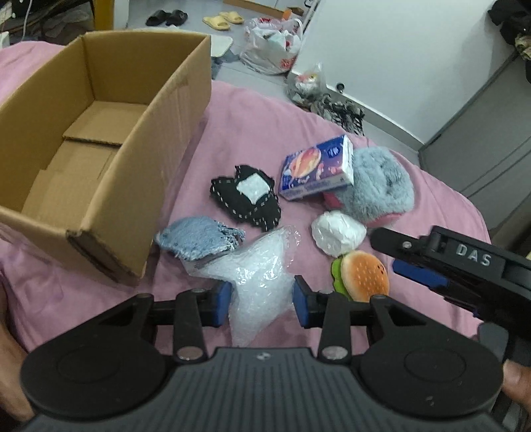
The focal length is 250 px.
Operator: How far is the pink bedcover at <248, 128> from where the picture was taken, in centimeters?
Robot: 26.3 centimeters
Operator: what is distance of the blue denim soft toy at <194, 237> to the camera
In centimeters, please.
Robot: 16.5 centimeters
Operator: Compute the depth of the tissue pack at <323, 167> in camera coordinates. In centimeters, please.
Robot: 20.5 centimeters
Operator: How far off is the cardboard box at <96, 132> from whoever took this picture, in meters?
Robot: 0.198 meters
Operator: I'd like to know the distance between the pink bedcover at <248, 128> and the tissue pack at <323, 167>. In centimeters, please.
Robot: 10.7 centimeters
